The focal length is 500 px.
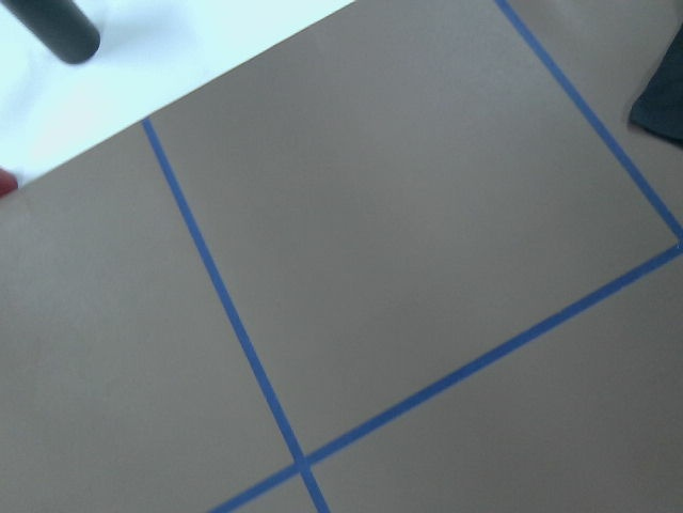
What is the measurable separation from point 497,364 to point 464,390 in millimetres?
38

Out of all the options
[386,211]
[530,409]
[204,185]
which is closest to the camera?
[530,409]

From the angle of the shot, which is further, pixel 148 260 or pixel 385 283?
pixel 148 260

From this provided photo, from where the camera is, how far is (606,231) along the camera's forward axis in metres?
0.461

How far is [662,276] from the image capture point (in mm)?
445

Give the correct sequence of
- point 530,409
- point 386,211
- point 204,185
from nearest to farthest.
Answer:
1. point 530,409
2. point 386,211
3. point 204,185

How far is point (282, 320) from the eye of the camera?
0.478m

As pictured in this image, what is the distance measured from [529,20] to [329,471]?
495 mm

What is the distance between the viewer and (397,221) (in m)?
0.488

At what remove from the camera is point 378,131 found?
0.514 meters

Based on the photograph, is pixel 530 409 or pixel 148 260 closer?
pixel 530 409

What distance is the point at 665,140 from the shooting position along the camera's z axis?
1.558 ft

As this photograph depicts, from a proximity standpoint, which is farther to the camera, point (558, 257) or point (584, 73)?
point (584, 73)

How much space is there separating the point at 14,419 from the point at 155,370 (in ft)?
0.495

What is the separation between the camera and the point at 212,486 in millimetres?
449

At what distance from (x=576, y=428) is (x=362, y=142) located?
13.08 inches

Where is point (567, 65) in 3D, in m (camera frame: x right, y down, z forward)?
(0.230, -0.198, 0.506)

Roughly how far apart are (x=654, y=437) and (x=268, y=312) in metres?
0.354

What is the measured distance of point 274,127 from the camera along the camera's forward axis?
53.0 centimetres

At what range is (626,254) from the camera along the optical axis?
17.85 inches

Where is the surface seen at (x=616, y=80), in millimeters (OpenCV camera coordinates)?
(275, -179, 496)

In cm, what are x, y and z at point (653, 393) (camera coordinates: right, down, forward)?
(26.6, 11.5, 42.3)

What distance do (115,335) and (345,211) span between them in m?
0.260
